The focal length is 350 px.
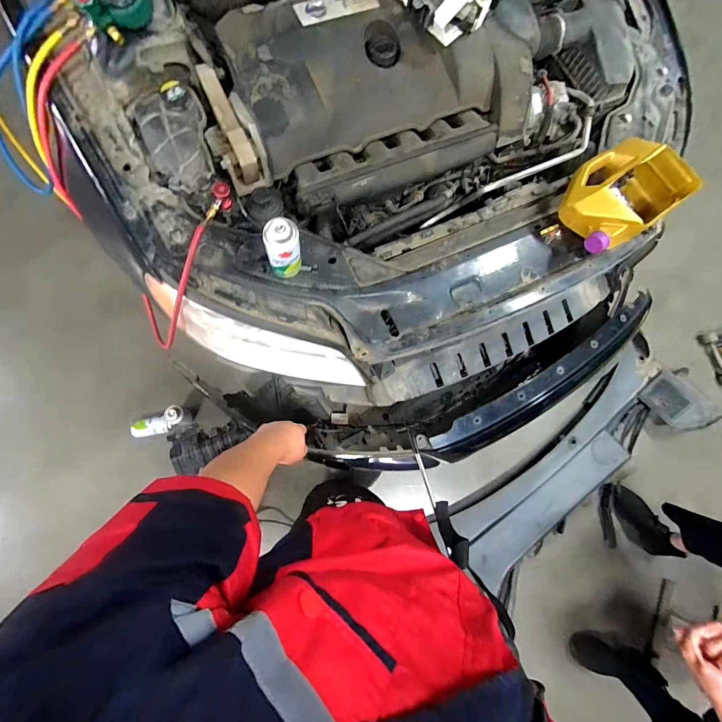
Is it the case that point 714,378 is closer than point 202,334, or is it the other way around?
point 202,334

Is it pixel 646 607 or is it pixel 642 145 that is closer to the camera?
pixel 642 145

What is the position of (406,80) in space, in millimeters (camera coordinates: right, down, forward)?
(105, -657, 818)

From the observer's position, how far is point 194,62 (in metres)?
0.727

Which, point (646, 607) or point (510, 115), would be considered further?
point (646, 607)

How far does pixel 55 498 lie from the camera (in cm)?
130.9

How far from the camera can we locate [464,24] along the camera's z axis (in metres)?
0.777

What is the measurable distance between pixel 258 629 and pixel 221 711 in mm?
32

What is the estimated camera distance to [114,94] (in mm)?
707

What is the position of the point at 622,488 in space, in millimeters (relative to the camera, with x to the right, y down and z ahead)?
(1029, 502, 1399)

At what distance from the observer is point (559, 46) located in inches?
35.55

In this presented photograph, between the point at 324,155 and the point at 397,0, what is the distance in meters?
0.375

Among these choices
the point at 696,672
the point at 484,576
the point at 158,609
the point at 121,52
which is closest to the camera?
the point at 158,609

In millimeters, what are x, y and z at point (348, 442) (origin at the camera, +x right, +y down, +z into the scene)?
(-46, 283, 1219)

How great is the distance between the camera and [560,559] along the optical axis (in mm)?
1447

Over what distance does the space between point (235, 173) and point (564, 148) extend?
37.13 inches

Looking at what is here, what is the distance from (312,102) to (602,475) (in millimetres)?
1588

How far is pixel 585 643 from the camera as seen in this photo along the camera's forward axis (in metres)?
1.316

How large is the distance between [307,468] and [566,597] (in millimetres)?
1151

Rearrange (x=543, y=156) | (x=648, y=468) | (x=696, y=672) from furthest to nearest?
(x=648, y=468) → (x=543, y=156) → (x=696, y=672)

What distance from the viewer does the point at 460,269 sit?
82.0 cm

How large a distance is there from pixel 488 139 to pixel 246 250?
0.659 metres

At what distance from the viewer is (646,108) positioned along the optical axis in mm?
1015
